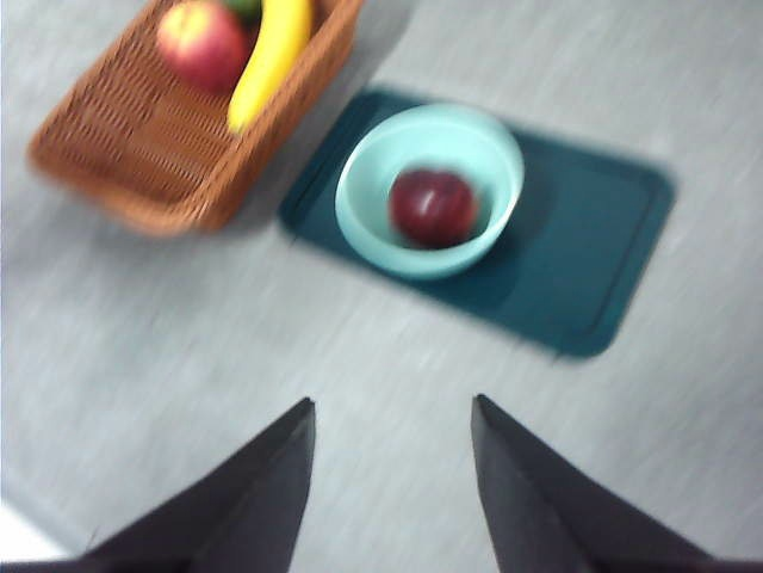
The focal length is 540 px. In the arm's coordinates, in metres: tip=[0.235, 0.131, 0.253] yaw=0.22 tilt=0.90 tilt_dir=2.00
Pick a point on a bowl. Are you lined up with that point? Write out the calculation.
Bowl: at (359, 203)
Spot straight below the gripper: (484, 517)
Gap right in the image ≈ -0.069 m
Gap up in the image ≈ 0.201 m
Image right, in the arm's axes = (cos(yaw), sin(yaw)) = (cos(0.22), sin(0.22)) = (0.976, 0.218)
Image up, in the arm's axes = (-sin(yaw), cos(yaw)) = (-0.218, 0.976)
Move = gap right · image right + gap up · image up = -0.069 · (0.976, 0.218) + 0.201 · (-0.218, 0.976) = (-0.111, 0.181) m
New position = tip + move = (0.235, 0.131) + (-0.111, 0.181) = (0.124, 0.312) m
Length of the move = √((-0.111)² + 0.181²) = 0.212 m
Lined up (within 0.02 m)? 0.212 ≥ 0.02, so no
